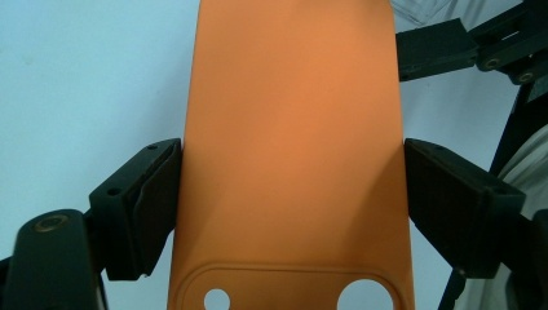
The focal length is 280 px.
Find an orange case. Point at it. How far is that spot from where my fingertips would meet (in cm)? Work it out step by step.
Where the fingertips would meet: at (299, 160), depth ≈ 11.2 cm
Orange case: at (291, 229), depth ≈ 8.4 cm
Forward = object depth − fingertip depth = 8.4 − 11.2 = -2.8 cm
Right of the fingertips ≈ -0.5 cm
Down from the fingertips ≈ 2.0 cm
Total distance = √(forward² + right² + down²) = √((-2.8)² + (-0.5)² + 2.0²) = 3.5 cm
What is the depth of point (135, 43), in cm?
21.5
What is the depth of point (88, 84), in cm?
20.8
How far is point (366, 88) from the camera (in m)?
0.092
